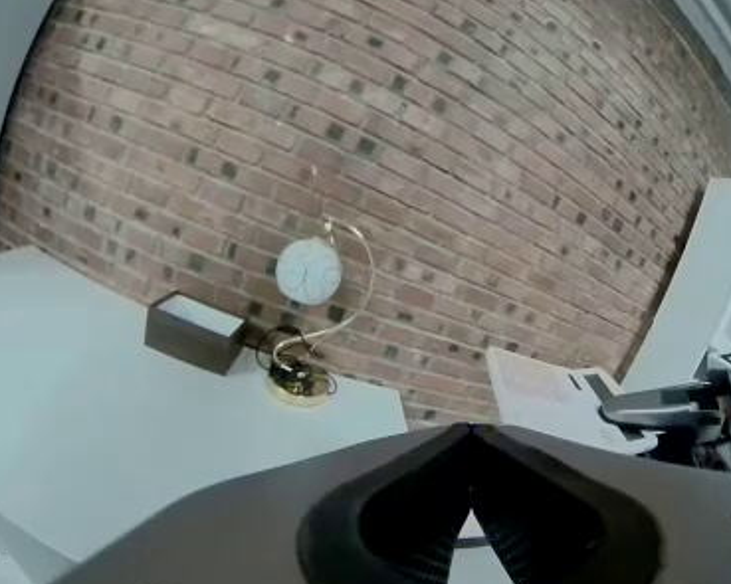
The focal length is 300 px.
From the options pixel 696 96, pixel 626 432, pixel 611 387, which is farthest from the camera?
pixel 696 96

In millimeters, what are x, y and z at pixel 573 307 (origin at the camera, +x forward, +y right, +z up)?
(819, 674, -60)

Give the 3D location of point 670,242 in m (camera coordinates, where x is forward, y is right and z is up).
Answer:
(0.753, 1.164, 0.193)

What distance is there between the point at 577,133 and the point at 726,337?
90.7 centimetres

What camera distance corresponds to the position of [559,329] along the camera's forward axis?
0.84 meters

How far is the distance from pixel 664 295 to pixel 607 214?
1.759 ft

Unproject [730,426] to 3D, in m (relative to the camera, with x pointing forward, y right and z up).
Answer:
(0.106, 0.264, -0.116)

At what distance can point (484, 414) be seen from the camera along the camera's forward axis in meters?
0.92

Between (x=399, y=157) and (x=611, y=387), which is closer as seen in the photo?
(x=611, y=387)

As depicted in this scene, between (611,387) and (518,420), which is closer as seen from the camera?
(518,420)

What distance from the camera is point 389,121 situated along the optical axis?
2.195ft

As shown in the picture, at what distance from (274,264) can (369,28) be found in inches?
24.45

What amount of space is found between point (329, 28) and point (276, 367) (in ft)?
2.66

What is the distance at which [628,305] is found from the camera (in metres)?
0.83

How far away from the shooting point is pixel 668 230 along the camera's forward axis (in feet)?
2.42

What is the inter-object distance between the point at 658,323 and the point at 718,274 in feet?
0.97

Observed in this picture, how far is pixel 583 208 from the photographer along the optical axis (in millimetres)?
723

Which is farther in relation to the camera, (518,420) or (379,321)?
(379,321)

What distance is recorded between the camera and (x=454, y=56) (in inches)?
24.13

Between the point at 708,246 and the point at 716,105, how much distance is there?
2.453ft

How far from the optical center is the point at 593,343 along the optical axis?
86.5 cm

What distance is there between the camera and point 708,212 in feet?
2.01

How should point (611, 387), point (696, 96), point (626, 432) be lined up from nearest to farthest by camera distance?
1. point (626, 432)
2. point (611, 387)
3. point (696, 96)
